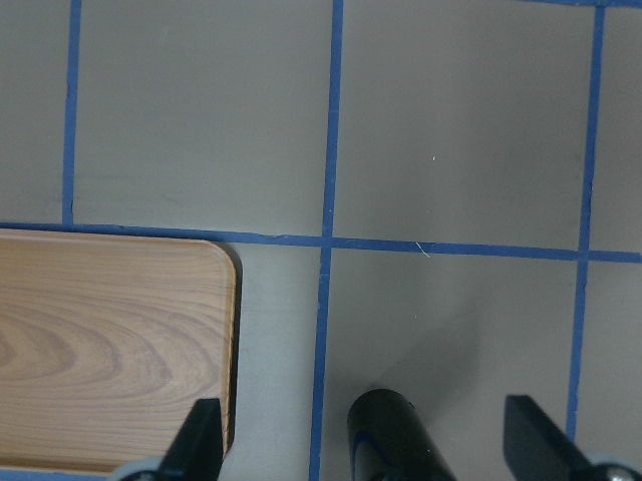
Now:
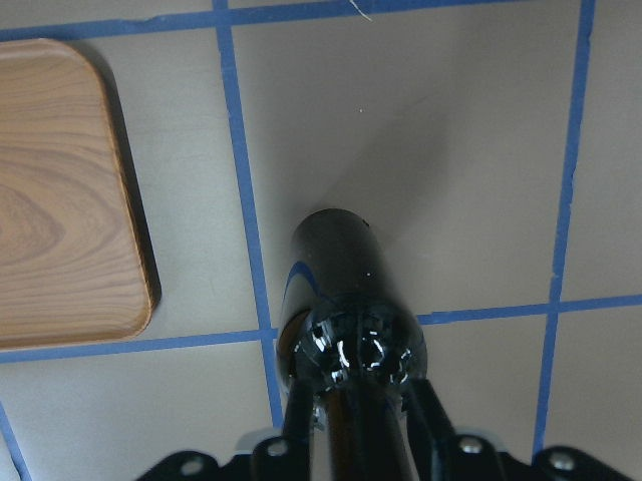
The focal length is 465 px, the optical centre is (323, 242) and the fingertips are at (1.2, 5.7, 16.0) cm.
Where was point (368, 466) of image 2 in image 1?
out of view
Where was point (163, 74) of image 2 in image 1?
[277, 273]
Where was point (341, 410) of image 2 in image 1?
out of view
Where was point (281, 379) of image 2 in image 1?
out of view
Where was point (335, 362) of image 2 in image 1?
out of view
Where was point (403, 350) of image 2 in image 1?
out of view
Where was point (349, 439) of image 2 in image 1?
out of view
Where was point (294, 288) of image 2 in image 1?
[363, 454]
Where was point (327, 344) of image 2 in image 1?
out of view
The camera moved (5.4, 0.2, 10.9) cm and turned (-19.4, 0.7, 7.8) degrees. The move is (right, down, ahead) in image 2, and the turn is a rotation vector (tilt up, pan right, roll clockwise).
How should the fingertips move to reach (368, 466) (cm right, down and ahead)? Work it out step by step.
Match in image 1: out of view, so can't triangulate
Depth by eye ≈ 14.7 cm
Right of the camera = (x − centre x) × depth ÷ focal length = (368 − 323) × 14.7 ÷ 465 = 1.4 cm
Down from the camera = (y − centre y) × depth ÷ focal length = (466 − 242) × 14.7 ÷ 465 = 7.1 cm
From the fingertips = (right, down, depth) − fingertips = (1.4, 7.1, 14.7) − (1.2, 5.7, 16.0) = (0.2, 1.4, -1.3) cm
Would the fingertips close on that exact spot? maybe
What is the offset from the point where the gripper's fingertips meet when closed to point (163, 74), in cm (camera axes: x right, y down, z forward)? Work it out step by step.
Match in image 1: (277, 273)
Lens distortion: small
With the camera's turn undone = (277, 273) rotated by (19.4, -0.7, -7.8) degrees = (263, 119)
Parallax in x = 263 − 163 = 100 px
Pixels from centre = 263 − 323 = -60 px
Depth = (focal length × move right − pixels from centre × move ahead) ÷ parallax = (465 × 5.4 − (-60) × 10.9) ÷ 100 = (2511 − (-654)) ÷ 100 = 3165 ÷ 100 = 31.6 cm
Right of the camera = (x − centre x) × depth ÷ focal length = (163 − 323) × 31.6 ÷ 465 = -10.9 cm
Down from the camera = (y − centre y) × depth ÷ focal length = (74 − 242) × 31.6 ÷ 465 = -11.4 cm
From the fingertips = (right, down, depth) − fingertips = (-10.9, -11.4, 31.6) − (1.2, 5.7, 16.0) = (-12.1, -17.1, 15.6) cm
Would the fingertips close on that exact spot? no
